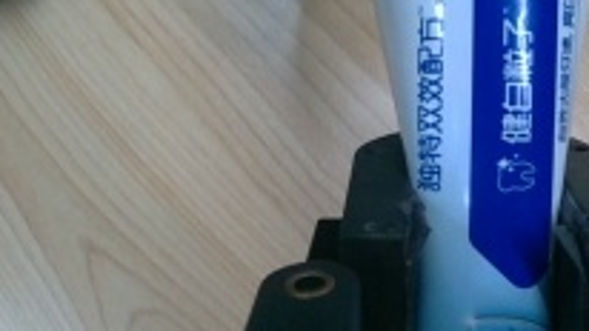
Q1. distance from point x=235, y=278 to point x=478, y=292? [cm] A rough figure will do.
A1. approximately 15 cm

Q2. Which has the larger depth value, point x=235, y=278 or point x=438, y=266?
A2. point x=235, y=278

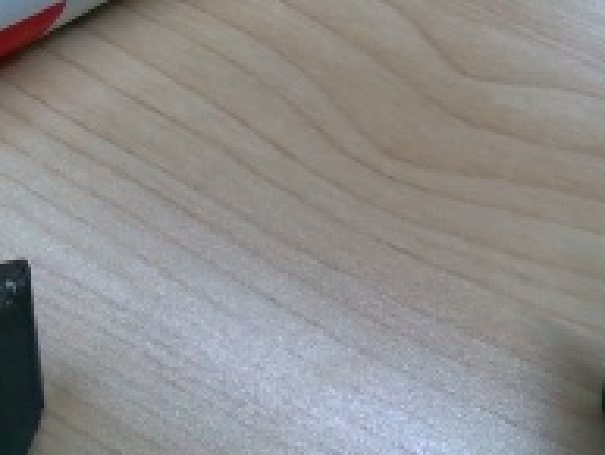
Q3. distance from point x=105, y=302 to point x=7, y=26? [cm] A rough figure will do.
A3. approximately 5 cm

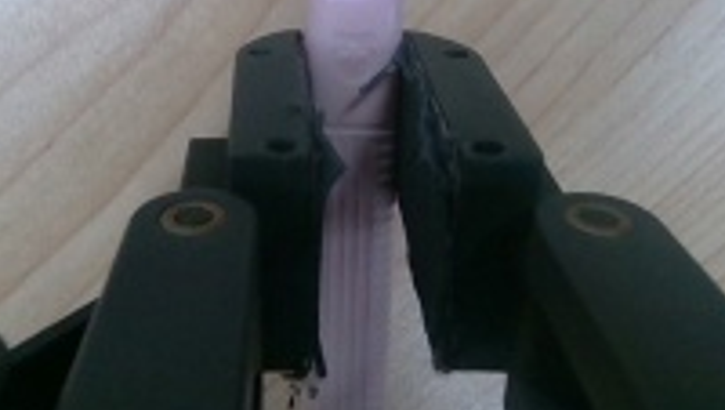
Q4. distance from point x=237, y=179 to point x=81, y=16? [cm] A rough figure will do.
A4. approximately 6 cm

